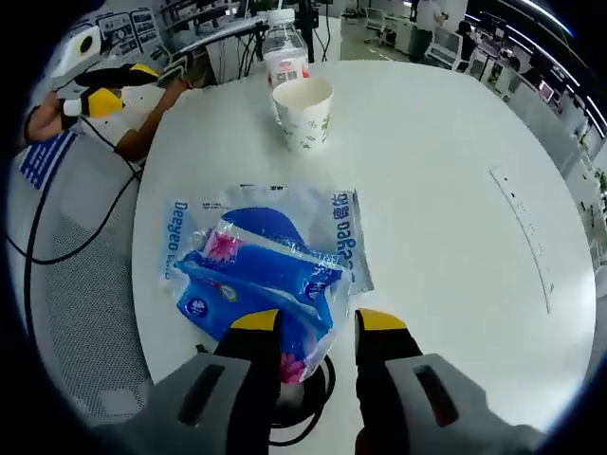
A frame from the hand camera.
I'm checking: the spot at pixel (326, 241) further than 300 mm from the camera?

nope

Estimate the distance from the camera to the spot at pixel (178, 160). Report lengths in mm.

Close to 253 mm.

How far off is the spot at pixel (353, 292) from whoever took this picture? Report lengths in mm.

Depth: 154 mm.

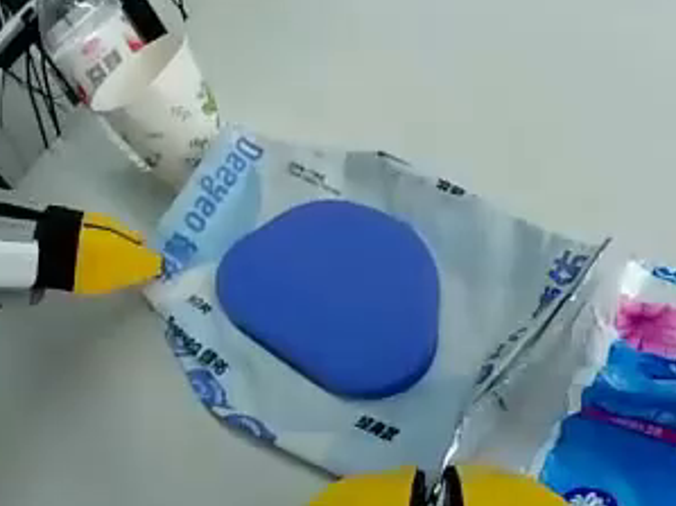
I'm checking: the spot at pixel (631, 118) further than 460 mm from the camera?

nope

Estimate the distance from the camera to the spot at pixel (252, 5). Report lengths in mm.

Close to 475 mm.

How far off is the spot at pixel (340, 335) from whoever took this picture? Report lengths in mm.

Depth: 177 mm.

